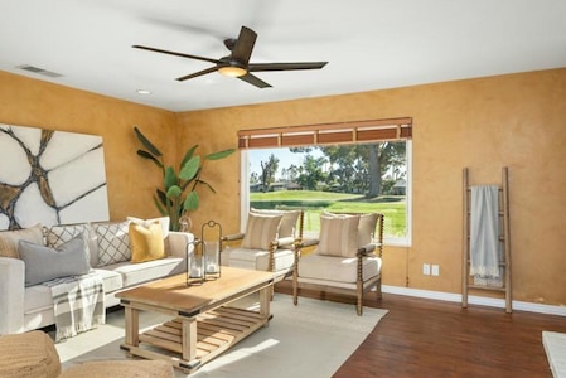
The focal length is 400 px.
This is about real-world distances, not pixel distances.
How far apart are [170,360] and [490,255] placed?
11.2 ft

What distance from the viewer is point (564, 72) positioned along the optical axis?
161 inches

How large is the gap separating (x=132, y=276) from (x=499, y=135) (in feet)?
13.8

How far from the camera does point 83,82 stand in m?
4.68

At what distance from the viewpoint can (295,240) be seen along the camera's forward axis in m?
5.09

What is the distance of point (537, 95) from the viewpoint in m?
4.19

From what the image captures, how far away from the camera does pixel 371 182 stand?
209 inches

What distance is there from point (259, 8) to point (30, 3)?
5.08 feet

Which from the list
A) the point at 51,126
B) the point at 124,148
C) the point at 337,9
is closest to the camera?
the point at 337,9

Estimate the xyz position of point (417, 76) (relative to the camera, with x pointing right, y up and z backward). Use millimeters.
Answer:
(1502, 1260, -4409)

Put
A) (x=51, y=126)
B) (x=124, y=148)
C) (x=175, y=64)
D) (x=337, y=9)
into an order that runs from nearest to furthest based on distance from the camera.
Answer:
(x=337, y=9) → (x=175, y=64) → (x=51, y=126) → (x=124, y=148)

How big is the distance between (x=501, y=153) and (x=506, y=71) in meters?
0.87

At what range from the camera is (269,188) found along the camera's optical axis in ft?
19.8

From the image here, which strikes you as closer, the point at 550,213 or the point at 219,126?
the point at 550,213

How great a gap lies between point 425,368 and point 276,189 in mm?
3502

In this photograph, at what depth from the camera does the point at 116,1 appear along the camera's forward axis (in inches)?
104

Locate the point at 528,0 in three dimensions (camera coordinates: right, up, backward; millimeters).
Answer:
(1625, 1248, -2611)

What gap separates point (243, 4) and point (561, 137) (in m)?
3.54

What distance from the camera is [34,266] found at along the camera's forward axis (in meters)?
3.42

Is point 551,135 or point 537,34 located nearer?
point 537,34

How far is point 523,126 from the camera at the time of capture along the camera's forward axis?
168 inches

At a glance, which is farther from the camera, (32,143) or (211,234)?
(211,234)

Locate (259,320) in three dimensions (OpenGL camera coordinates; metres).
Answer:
(-0.22, -1.20, -3.66)
